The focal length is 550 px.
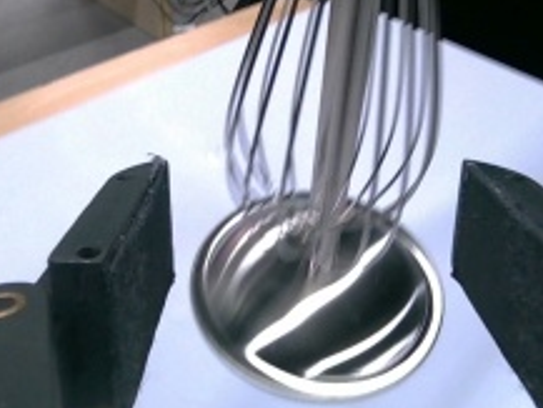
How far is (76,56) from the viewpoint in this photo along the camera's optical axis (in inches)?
63.39

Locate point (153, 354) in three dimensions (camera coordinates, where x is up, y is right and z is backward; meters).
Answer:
(-0.079, -0.062, -0.290)

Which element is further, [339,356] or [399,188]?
[399,188]

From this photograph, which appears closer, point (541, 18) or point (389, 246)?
point (389, 246)

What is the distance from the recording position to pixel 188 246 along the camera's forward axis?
1.122ft

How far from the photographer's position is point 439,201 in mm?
378

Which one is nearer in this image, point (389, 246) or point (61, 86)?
point (389, 246)

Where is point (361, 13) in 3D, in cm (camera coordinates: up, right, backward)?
(7.5, 3.5, -20.9)

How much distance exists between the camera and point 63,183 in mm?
375

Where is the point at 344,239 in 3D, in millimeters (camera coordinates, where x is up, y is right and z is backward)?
(-21, 45, -341)

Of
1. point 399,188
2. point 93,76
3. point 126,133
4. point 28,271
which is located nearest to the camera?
point 28,271

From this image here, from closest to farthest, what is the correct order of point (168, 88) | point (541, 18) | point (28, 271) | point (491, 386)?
point (491, 386) → point (28, 271) → point (168, 88) → point (541, 18)

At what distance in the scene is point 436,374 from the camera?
0.289m

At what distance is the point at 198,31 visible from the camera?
0.564m

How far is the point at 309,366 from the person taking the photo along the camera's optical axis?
0.934ft

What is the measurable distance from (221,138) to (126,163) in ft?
0.244

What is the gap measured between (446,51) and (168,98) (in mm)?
274

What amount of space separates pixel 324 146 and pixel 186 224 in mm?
129

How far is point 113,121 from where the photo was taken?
0.424 meters

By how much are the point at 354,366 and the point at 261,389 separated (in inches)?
1.92

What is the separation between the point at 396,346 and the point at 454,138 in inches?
7.84

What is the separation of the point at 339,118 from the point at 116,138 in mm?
223

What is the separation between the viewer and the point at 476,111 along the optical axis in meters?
0.456
